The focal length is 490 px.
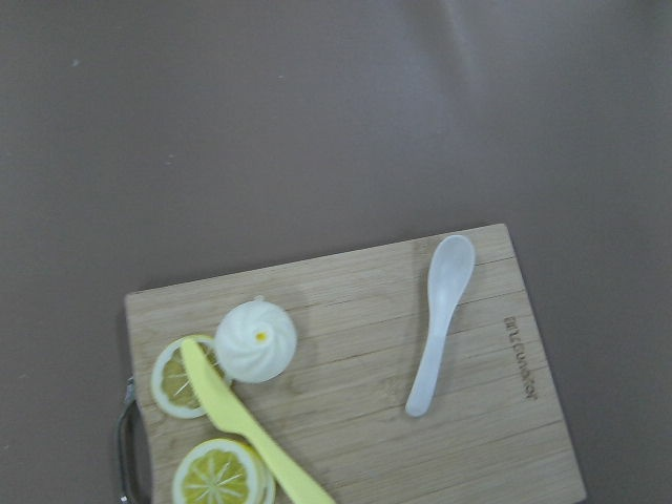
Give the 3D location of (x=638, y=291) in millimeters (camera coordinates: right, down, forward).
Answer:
(292, 35, 471)

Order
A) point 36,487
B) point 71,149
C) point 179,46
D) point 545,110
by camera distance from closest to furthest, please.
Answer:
point 36,487
point 71,149
point 179,46
point 545,110

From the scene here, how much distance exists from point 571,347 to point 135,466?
14.96 inches

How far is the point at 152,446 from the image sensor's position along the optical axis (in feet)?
1.153

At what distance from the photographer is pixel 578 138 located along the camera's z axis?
0.507m

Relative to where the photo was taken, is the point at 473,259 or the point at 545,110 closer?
the point at 473,259

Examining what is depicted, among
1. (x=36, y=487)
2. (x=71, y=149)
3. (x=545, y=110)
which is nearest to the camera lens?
(x=36, y=487)

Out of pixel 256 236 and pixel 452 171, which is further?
pixel 452 171

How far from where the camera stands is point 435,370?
38.7cm

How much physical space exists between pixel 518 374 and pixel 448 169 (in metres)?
0.198

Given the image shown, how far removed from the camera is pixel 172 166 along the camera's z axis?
424 millimetres

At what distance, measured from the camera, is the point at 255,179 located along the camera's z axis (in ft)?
1.424

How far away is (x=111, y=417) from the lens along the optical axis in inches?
14.28

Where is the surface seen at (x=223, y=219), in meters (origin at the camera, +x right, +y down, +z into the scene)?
(-0.097, -0.030, 0.418)

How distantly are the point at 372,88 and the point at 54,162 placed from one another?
0.962 ft

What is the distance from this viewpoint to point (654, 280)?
47.6 cm

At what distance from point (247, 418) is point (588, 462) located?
294mm

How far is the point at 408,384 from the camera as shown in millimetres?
399

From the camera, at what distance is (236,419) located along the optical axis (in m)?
0.357

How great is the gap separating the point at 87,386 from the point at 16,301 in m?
0.086

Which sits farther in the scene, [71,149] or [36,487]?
[71,149]

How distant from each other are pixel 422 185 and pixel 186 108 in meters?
0.228

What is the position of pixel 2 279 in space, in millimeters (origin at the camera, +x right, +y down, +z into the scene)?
(-258, 19, 375)
